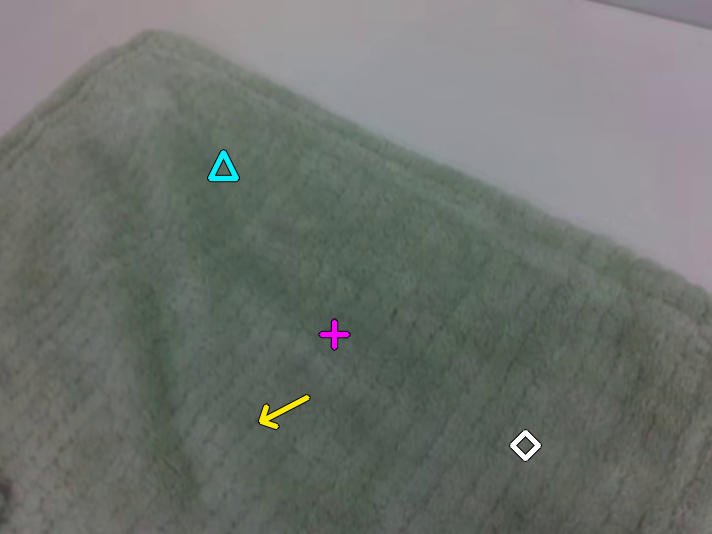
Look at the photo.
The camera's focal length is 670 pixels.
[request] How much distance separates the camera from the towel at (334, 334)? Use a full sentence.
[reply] From where the picture was taken, the towel at (334, 334) is about 0.233 m away.
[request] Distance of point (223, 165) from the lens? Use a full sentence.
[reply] Measured from the camera, point (223, 165) is 0.286 m away.
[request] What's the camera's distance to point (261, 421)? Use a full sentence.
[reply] In this image, the depth of point (261, 421) is roughly 0.221 m.
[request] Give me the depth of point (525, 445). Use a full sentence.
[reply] The camera sees point (525, 445) at a depth of 0.201 m.
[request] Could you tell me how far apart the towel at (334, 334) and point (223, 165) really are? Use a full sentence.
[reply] Measured point to point, the towel at (334, 334) and point (223, 165) are 0.098 m apart.
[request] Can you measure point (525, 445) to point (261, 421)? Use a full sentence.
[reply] Taking depth into account, point (525, 445) and point (261, 421) are 0.084 m apart.
